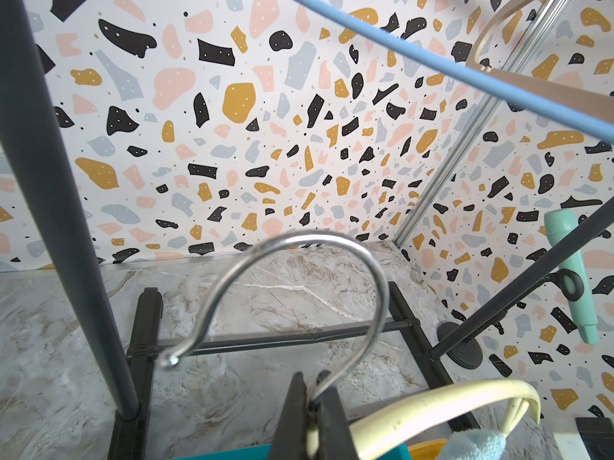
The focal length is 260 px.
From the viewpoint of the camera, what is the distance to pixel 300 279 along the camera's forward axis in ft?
2.097

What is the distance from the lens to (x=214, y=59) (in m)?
0.395

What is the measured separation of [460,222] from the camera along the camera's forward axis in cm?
76.7

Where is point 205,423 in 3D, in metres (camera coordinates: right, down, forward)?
(-0.151, 0.270, 0.375)

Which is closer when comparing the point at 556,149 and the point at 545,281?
the point at 545,281

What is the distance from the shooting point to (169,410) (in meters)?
0.373

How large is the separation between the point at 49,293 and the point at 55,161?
18.32 inches

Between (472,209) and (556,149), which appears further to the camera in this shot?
(472,209)

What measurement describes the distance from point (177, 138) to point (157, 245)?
23.3 cm

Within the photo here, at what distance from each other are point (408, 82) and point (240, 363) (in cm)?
62.7

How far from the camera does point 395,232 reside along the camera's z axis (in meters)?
0.927

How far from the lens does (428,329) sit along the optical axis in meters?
0.656

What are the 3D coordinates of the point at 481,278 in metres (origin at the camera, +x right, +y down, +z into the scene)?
(0.496, 0.130, 0.723)

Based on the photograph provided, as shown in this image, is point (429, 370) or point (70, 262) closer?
point (70, 262)

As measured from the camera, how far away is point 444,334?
25.97 inches

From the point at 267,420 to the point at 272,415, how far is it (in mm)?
10

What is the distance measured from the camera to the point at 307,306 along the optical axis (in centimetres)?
58.7

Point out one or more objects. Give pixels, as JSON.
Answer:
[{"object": "metal hook", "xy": [304, 236]}]
